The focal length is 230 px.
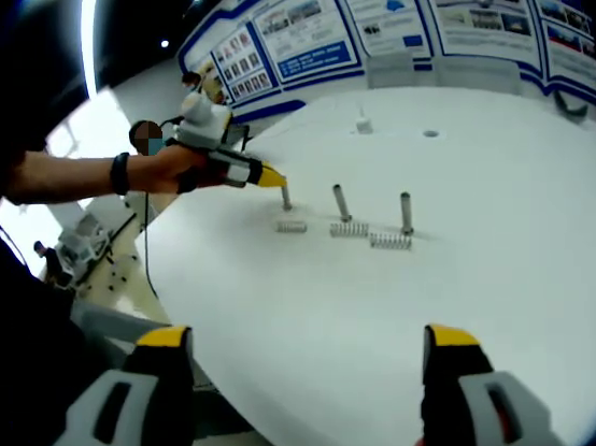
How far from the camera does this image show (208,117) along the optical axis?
0.262 metres

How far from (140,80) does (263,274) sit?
4.808 m

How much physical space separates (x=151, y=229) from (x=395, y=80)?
1948mm

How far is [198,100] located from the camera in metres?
0.243

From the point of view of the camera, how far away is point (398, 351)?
16.3 cm

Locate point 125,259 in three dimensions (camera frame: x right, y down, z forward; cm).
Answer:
(-229.4, 47.8, 232.8)

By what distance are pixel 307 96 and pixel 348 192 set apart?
2.595 m

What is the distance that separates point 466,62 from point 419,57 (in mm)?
1173

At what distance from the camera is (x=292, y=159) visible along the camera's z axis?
0.555m

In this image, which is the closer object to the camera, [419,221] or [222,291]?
[419,221]

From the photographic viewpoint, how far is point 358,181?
0.380 meters

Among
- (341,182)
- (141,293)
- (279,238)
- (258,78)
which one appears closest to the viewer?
(279,238)

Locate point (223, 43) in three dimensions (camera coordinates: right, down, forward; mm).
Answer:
(-1152, -2658, 2437)

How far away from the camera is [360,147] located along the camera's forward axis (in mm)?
474

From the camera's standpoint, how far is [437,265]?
0.685 feet

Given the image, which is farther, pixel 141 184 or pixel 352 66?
pixel 352 66

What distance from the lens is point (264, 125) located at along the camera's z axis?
331.8 centimetres

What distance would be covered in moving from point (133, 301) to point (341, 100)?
2288mm

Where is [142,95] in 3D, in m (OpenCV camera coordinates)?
(-2.968, -2.394, 3.001)

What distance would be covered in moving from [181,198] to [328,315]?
2.139 feet

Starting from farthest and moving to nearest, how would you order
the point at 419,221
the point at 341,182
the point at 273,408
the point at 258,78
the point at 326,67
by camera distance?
the point at 258,78 > the point at 326,67 > the point at 341,182 > the point at 419,221 > the point at 273,408

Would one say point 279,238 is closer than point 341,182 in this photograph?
Yes

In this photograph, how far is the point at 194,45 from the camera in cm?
273.5
